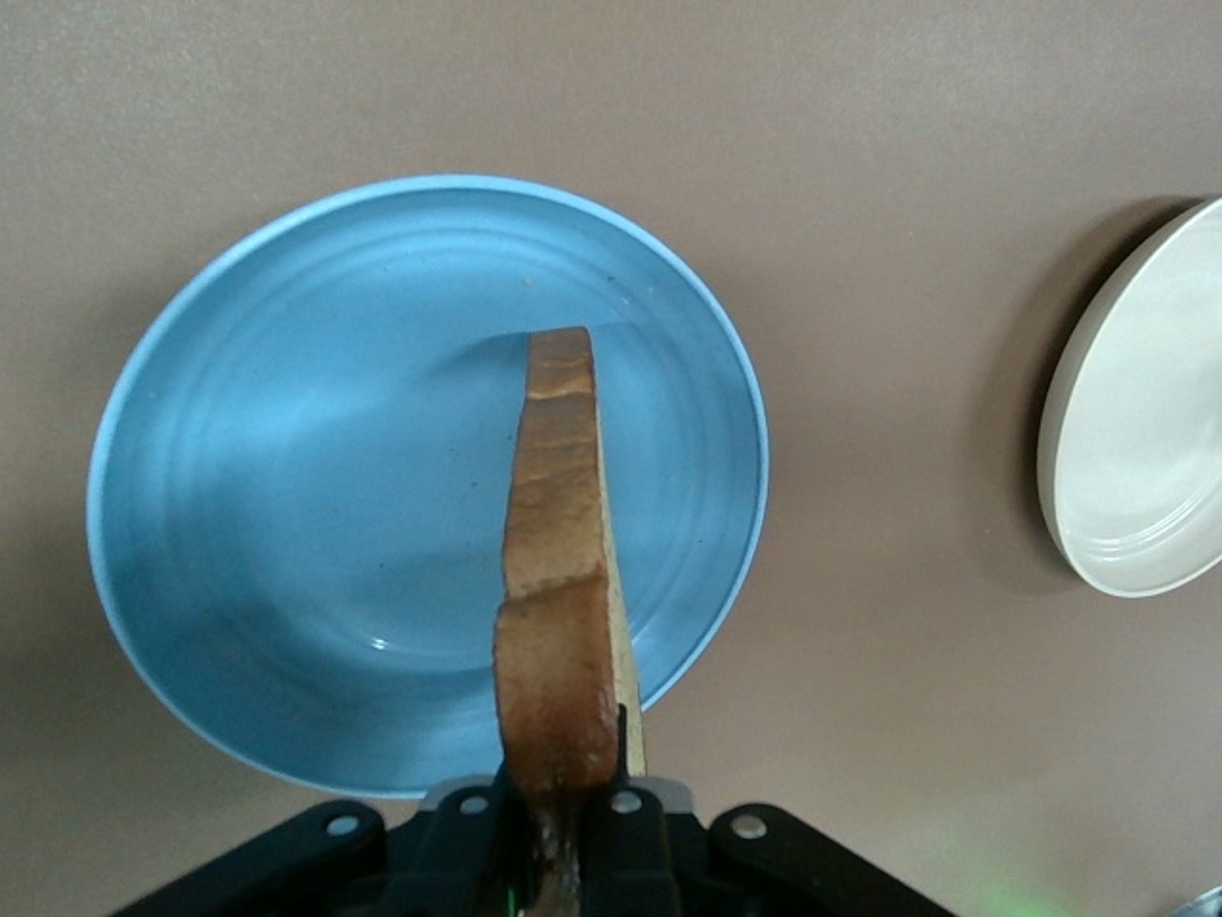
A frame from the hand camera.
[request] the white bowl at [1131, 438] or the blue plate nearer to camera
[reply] the blue plate
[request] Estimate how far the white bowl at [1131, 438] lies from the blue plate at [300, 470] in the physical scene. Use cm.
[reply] approx. 37.9 cm
